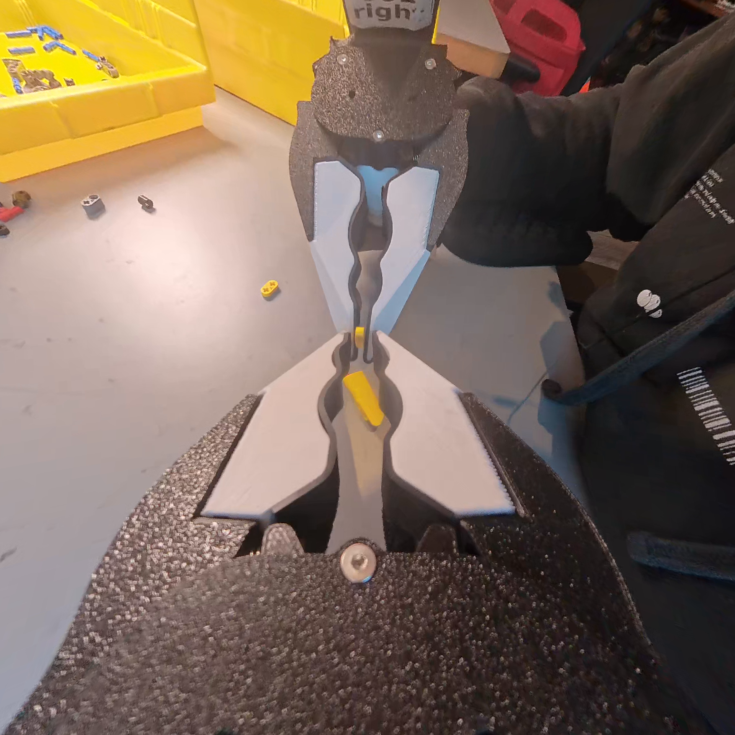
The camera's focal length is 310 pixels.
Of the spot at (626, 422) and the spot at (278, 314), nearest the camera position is the spot at (626, 422).
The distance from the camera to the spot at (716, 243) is 16.4 cm.
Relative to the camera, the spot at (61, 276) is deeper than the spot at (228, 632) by 16.4 cm.
